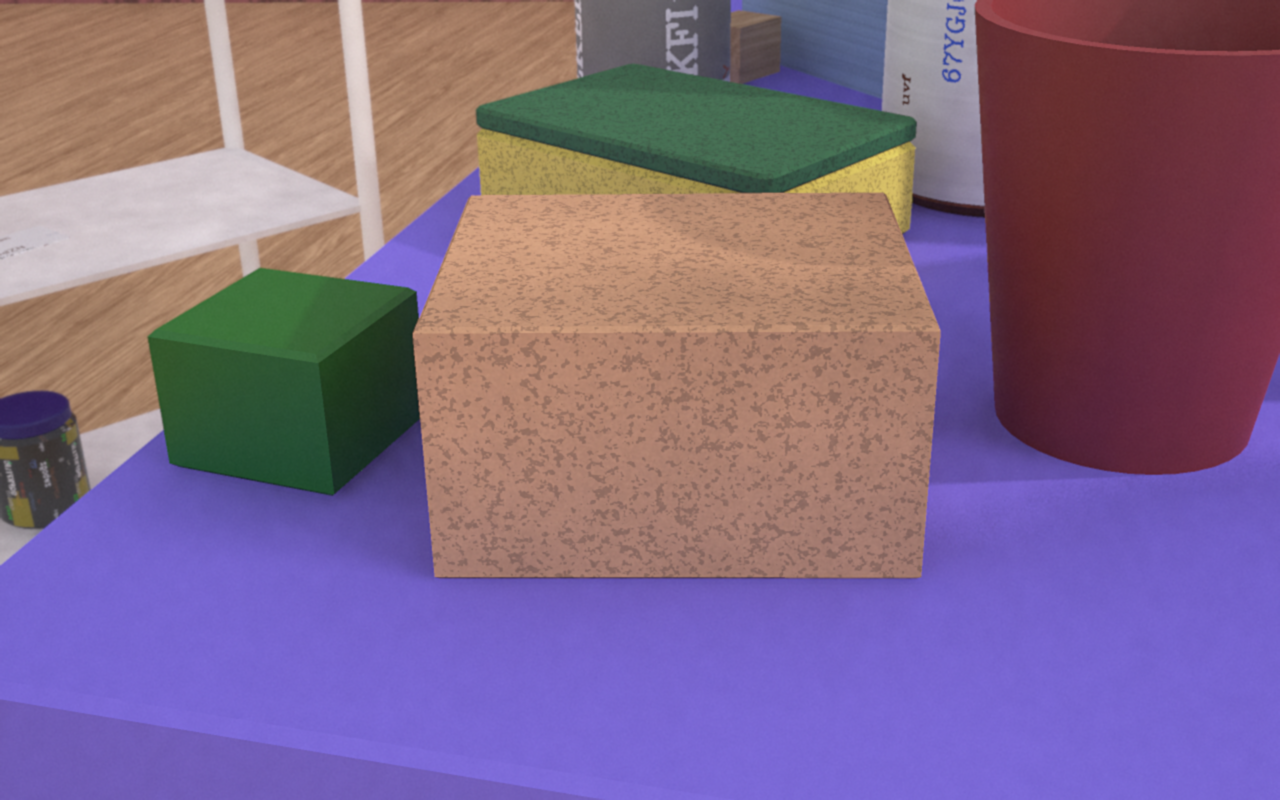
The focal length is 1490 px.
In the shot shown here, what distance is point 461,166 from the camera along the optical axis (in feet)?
8.277

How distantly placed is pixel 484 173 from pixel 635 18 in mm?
101

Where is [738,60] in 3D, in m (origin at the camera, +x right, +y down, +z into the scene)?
(0.037, -0.128, 0.561)

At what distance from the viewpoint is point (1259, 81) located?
0.243m

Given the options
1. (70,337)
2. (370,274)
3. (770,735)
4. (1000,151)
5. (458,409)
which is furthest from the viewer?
(70,337)

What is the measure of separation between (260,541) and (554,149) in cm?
16.6

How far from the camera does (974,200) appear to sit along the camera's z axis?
0.417 m

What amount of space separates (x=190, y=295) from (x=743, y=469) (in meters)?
1.876

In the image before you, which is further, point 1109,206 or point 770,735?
point 1109,206

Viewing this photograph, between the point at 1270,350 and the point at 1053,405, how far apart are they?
0.041 m

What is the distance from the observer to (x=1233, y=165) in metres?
0.251

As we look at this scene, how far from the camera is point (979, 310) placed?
361mm

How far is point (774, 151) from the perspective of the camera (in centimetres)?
37.1

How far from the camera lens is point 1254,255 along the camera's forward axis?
261 mm

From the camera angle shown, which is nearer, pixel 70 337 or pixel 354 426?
pixel 354 426

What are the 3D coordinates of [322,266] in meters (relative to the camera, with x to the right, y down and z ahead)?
(-0.448, -0.189, 2.100)

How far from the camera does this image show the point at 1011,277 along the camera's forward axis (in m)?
0.284

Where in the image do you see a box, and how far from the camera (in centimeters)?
(677, 389), 23.9 centimeters
